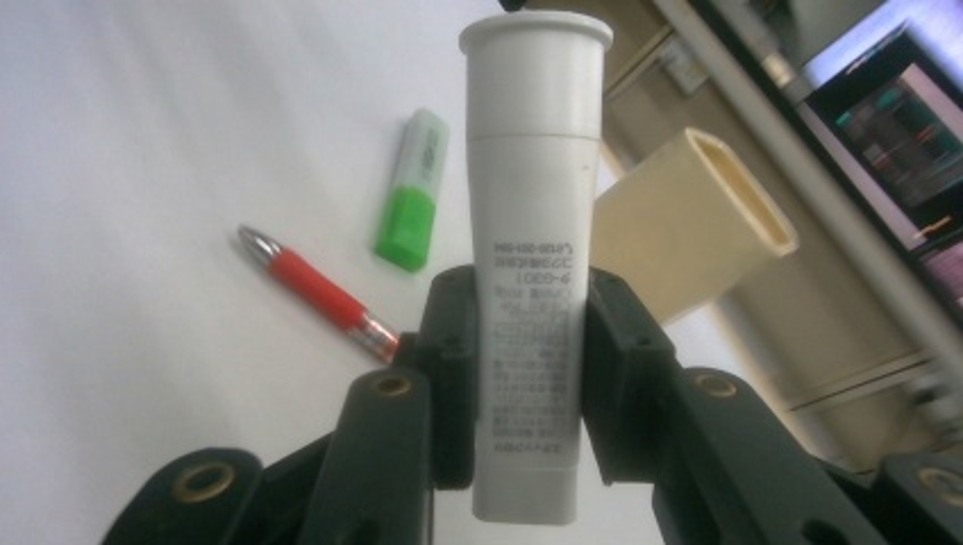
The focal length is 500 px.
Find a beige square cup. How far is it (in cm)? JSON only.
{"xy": [693, 228], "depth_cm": 25.2}
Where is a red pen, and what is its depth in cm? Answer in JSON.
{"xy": [312, 291], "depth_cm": 18.3}
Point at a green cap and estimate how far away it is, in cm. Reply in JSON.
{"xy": [412, 194], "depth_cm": 24.3}
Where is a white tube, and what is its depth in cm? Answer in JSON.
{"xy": [534, 205], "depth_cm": 8.4}
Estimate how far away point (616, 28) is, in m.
1.635
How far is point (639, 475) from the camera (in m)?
0.076
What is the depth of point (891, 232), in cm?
128.1
